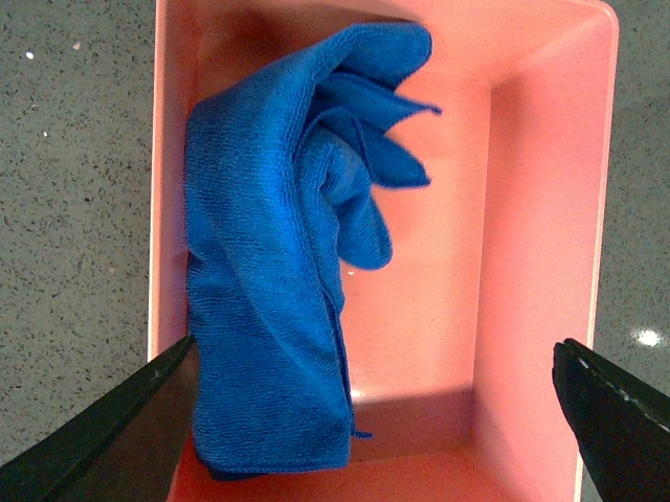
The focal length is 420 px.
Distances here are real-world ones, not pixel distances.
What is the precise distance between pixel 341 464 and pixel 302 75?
23.0 centimetres

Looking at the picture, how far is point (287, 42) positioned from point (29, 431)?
0.999ft

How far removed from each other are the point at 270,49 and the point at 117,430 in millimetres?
277

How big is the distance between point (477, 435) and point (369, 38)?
30.4cm

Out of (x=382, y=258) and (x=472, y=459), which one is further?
(x=472, y=459)

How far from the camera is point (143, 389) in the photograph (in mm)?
79

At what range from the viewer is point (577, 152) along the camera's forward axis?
0.848ft

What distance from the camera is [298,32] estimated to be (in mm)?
269

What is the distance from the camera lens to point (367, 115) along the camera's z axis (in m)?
0.265

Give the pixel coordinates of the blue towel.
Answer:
(263, 263)

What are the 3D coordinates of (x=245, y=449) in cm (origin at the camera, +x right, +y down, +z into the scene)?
(-5.4, 11.7, 25.1)

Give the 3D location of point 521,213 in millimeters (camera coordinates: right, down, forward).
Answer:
(134, -30, 299)

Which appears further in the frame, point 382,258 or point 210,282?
point 382,258

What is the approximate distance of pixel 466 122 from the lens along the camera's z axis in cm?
34.2

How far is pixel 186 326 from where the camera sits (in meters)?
0.247

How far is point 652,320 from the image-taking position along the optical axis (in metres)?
0.405

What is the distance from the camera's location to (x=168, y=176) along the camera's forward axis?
189mm

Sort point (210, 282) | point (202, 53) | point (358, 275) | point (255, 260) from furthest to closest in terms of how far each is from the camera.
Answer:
point (358, 275) → point (202, 53) → point (210, 282) → point (255, 260)

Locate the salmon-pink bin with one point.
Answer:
(534, 209)
